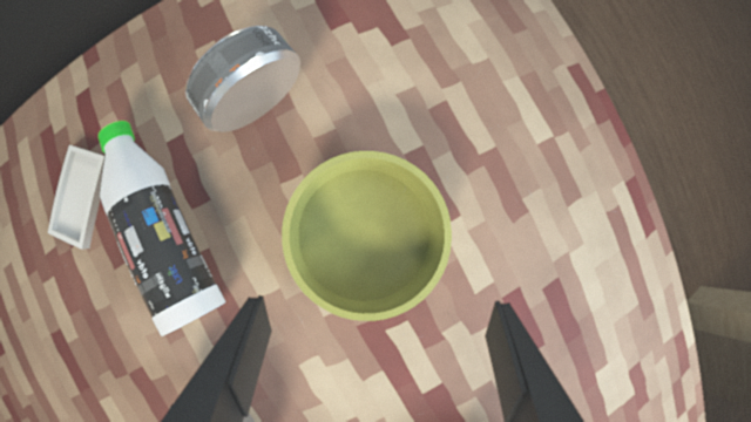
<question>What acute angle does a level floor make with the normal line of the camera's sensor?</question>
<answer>84 degrees</answer>
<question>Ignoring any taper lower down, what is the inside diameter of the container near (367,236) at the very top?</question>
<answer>4.1 inches</answer>
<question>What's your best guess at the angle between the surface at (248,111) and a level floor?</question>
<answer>90 degrees</answer>
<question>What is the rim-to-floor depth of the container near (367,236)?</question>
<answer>1.7 inches</answer>
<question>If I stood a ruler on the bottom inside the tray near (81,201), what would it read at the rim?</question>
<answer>0.3 inches</answer>
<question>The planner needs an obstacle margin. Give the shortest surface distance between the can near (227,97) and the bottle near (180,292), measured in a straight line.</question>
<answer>2.0 inches</answer>
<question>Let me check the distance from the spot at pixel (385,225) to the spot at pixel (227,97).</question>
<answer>5.9 inches</answer>
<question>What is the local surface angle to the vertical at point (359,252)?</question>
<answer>90 degrees</answer>
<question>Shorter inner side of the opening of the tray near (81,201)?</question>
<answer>1.6 inches</answer>
